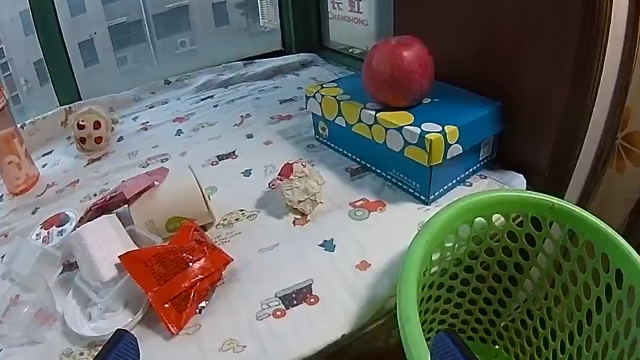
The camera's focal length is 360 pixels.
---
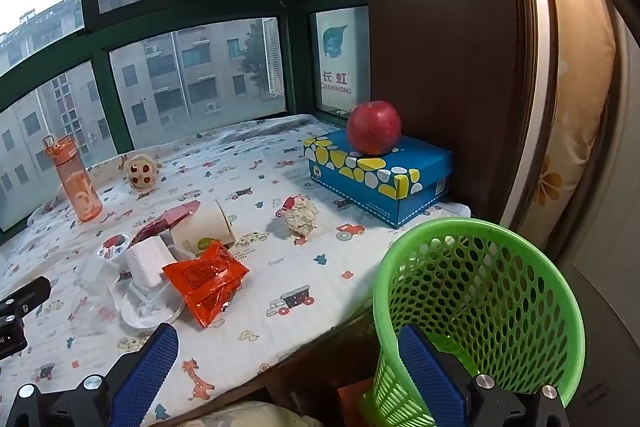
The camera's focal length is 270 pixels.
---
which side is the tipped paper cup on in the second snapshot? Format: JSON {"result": "left"}
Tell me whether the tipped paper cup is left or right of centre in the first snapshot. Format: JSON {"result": "left"}
